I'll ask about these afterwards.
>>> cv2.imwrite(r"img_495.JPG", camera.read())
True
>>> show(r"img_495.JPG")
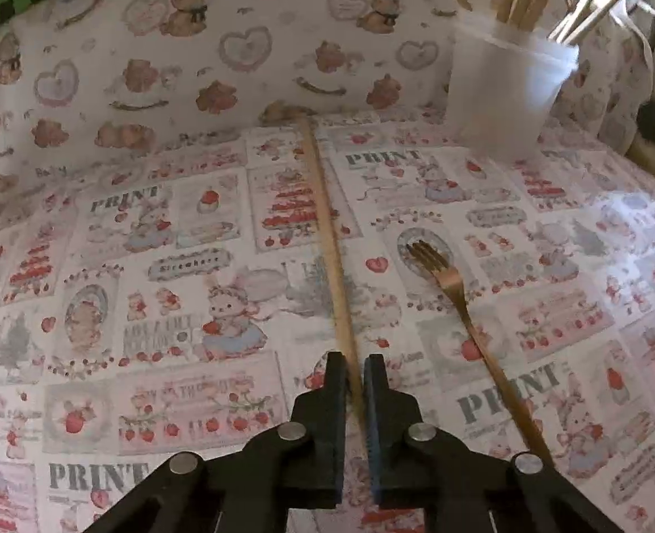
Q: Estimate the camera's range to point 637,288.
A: 6.2 in.
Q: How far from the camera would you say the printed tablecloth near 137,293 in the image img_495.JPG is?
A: 6.0 in.
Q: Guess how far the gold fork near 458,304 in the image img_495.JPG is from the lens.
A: 5.8 in.
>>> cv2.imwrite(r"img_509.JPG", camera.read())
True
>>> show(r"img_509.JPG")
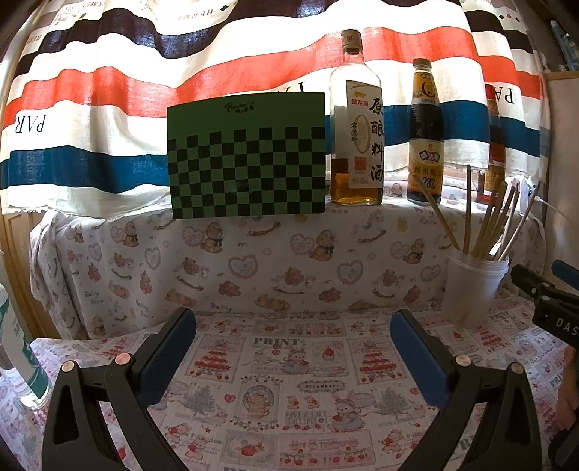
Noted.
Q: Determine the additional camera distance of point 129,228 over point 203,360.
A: 2.0 in.
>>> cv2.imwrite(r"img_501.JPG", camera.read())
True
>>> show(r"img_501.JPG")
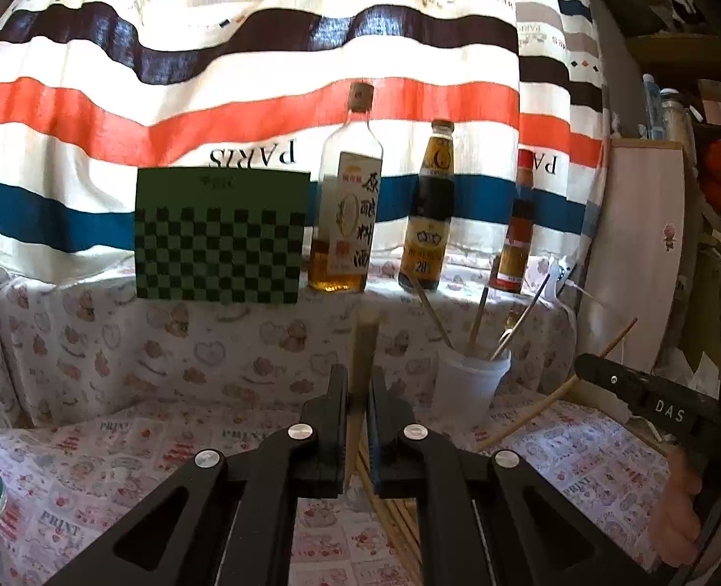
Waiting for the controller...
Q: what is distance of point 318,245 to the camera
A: 13.1 in.
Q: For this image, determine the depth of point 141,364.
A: 10.7 in.
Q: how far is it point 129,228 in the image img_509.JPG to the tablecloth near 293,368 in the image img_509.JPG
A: 10.8 in.
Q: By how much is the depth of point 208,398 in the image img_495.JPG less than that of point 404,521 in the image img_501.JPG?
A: 3.2 in.
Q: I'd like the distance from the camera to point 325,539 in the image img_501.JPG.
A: 7.0 in.
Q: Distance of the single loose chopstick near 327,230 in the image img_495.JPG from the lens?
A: 7.0 in.
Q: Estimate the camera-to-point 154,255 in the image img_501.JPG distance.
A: 9.3 in.
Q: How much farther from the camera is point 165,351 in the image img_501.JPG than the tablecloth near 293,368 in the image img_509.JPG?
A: 2.8 in.
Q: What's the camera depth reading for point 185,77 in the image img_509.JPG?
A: 10.6 in.
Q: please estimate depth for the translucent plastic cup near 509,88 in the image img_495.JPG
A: 7.3 in.
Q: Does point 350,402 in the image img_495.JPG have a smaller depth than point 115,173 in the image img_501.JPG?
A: Yep.
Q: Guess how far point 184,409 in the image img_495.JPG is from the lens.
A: 4.7 in.
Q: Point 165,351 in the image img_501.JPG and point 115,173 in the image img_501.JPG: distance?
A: 8.9 in.
